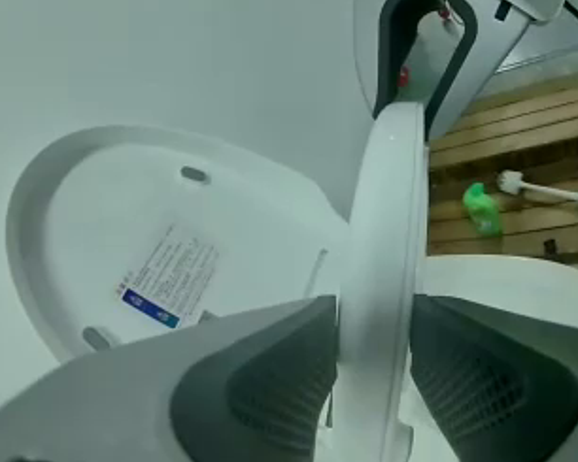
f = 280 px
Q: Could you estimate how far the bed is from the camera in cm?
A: No bed in view, so I can't say.
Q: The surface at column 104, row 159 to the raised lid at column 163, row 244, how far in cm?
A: ~14.4 cm.
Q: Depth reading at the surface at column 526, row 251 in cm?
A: ~65.5 cm.
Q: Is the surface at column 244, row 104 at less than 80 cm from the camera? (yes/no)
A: Yes.
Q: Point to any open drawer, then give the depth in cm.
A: The camera can't see the open drawer from here.
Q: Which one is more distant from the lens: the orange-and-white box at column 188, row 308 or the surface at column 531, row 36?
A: I can't answer that: there isn't an orange-and-white box in the photo.
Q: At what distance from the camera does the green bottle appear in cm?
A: ~66.6 cm.
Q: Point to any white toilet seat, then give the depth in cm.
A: column 384, row 229, 11.0 cm
